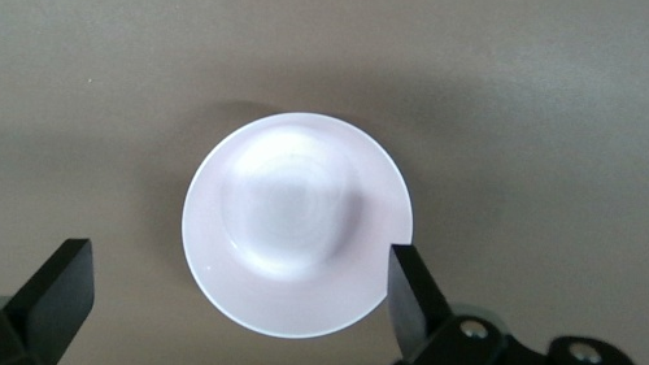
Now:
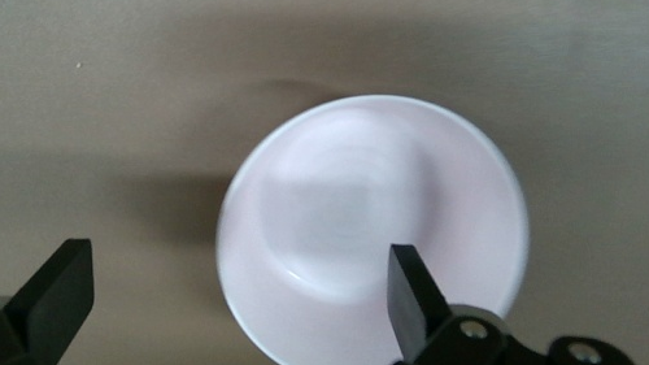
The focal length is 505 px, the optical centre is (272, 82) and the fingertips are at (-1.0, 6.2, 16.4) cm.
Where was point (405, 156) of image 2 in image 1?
[335, 166]
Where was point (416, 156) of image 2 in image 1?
[342, 167]
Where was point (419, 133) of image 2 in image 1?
[346, 149]
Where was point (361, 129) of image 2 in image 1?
[302, 141]
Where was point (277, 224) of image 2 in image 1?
[232, 212]
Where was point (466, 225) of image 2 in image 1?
[376, 224]
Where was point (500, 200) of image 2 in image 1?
[400, 209]
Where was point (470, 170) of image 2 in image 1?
[379, 180]
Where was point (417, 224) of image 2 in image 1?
[342, 222]
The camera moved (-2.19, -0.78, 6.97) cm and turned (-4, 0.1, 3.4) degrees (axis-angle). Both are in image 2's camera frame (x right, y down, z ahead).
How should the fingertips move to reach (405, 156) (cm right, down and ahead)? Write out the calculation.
Same point in image 1: (335, 166)
Lens distortion: small
With the camera's turn undone = (335, 166) rotated by (4, -0.1, -3.4) degrees = (337, 126)
Shift in x = 337 - 405 = -68 px
Pixels from centre = 337 - 272 = 65 px
Depth = (focal length * move right - pixels from centre * move ahead) / shift = (505 * (-2.19) - 65 * 6.97) / (-68) = (-1105.95 - 453.05) / (-68) = -1559 / (-68) = 22.9 cm
Right of the camera = (x - centre x) * depth / focal length = (405 - 272) * 22.9 / 505 = 6.0 cm
Down from the camera = (y - centre y) * depth / focal length = (156 - 82) * 22.9 / 505 = 3.4 cm
Offset = (right, down, depth) - fingertips = (6.0, 3.4, 22.9) - (-1.0, 6.2, 16.4) = (7.0, -2.8, 6.5) cm
Between the fingers? no
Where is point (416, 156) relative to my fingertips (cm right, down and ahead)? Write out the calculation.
Same point in image 1: (342, 167)
Lens distortion: small
With the camera's turn undone = (342, 167) rotated by (4, -0.1, -3.4) degrees = (344, 127)
Shift in x = 344 - 416 = -72 px
Pixels from centre = 344 - 272 = 72 px
Depth = (focal length * move right - pixels from centre * move ahead) / shift = (505 * (-2.19) - 72 * 6.97) / (-72) = (-1105.95 - 501.84) / (-72) = -1607.79 / (-72) = 22.3 cm
Right of the camera = (x - centre x) * depth / focal length = (416 - 272) * 22.3 / 505 = 6.4 cm
Down from the camera = (y - centre y) * depth / focal length = (156 - 82) * 22.3 / 505 = 3.3 cm
Offset = (right, down, depth) - fingertips = (6.4, 3.3, 22.3) - (-1.0, 6.2, 16.4) = (7.4, -2.9, 5.9) cm
Between the fingers? no
